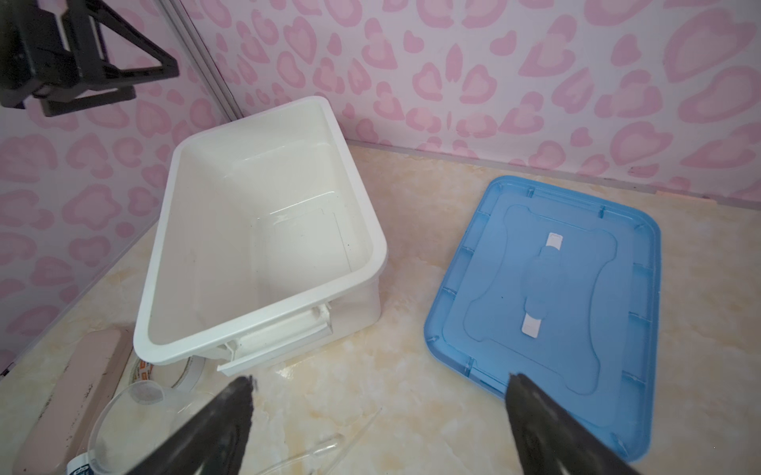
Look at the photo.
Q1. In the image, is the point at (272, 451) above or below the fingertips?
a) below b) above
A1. a

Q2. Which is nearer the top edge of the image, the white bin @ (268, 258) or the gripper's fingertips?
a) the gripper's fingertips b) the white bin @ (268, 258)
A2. b

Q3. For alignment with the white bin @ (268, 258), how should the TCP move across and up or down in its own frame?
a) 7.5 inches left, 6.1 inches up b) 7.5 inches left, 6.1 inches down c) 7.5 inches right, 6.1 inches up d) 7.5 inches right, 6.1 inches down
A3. b

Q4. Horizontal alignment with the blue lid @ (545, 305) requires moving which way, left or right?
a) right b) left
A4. a

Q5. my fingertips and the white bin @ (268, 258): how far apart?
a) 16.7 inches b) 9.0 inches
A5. a

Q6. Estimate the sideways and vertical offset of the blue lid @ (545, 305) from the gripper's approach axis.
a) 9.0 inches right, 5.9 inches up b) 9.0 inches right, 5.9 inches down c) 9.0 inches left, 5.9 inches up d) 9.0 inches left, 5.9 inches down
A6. b

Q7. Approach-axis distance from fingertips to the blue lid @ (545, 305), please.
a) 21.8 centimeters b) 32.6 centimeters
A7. a

